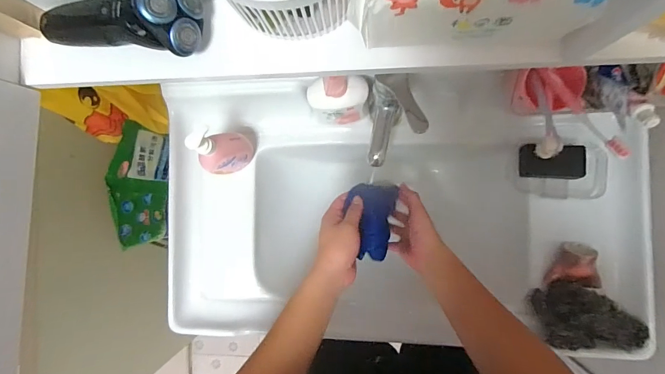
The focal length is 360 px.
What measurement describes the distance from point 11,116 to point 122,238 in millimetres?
422

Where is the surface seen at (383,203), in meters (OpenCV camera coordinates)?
(0.075, 0.025, 0.556)

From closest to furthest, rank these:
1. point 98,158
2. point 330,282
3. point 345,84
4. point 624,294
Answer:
point 330,282 < point 345,84 < point 624,294 < point 98,158

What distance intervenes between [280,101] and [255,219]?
0.751 feet

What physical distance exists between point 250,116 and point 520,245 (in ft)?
1.752

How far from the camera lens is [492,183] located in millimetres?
696

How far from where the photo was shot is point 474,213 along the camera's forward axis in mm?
723

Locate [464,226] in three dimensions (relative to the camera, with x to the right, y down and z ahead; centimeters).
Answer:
(25.6, 7.7, 73.5)

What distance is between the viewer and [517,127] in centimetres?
64.6

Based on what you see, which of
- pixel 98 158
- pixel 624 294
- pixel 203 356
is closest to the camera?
pixel 624 294

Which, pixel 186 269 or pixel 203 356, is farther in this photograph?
pixel 203 356

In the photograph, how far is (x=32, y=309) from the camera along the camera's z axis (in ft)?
2.261

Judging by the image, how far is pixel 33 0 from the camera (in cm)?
30.7

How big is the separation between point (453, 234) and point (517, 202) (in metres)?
0.137

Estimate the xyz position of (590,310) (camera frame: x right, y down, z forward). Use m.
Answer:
(0.404, 0.194, 0.604)

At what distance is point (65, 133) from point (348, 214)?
2.142 feet

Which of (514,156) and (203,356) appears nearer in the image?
(514,156)

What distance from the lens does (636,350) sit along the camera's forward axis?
590 mm

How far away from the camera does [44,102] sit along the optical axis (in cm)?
57.2

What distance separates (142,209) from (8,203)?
42.2 centimetres

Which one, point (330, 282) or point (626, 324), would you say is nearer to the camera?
point (330, 282)

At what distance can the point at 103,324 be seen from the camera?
83.6cm

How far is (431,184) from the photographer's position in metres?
0.773
